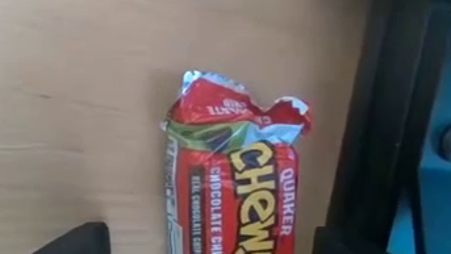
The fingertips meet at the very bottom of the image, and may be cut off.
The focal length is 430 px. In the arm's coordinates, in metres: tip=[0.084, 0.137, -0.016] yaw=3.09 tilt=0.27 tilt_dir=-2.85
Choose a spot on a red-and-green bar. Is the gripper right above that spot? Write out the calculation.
Red-and-green bar: at (228, 221)
Spot straight below the gripper: (209, 239)
Error right in the image ≈ 0.002 m
Error up in the image ≈ 0.008 m
Image right, in the arm's axes = (cos(yaw), sin(yaw)) = (cos(3.09), sin(3.09)) = (-0.999, 0.052)
Image up, in the arm's axes = (-sin(yaw), cos(yaw)) = (-0.052, -0.999)
Move = error right · image right + error up · image up = 0.002 · (-0.999, 0.052) + 0.008 · (-0.052, -0.999) = (-0.002, -0.008) m
New position = tip + move = (0.084, 0.137) + (-0.002, -0.008) = (0.082, 0.129) m
Distance to move = √((-0.002)² + (-0.008)²) = 0.008 m
Lined up (within 0.02 m)? 0.008 < 0.02, so yes
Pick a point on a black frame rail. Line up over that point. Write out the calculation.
Black frame rail: at (406, 116)
Spot straight below the gripper: (209, 239)
Error right in the image ≈ 0.040 m
Error up in the image ≈ 0.032 m
Image right, in the arm's axes = (cos(yaw), sin(yaw)) = (cos(3.09), sin(3.09)) = (-0.999, 0.052)
Image up, in the arm's axes = (-sin(yaw), cos(yaw)) = (-0.052, -0.999)
Move = error right · image right + error up · image up = 0.040 · (-0.999, 0.052) + 0.032 · (-0.052, -0.999) = (-0.042, -0.030) m
New position = tip + move = (0.084, 0.137) + (-0.042, -0.030) = (0.042, 0.107) m
Distance to move = √((-0.042)² + (-0.030)²) = 0.052 m
Lined up before moving (within 0.02 m)? 0.052 ≥ 0.02, so no
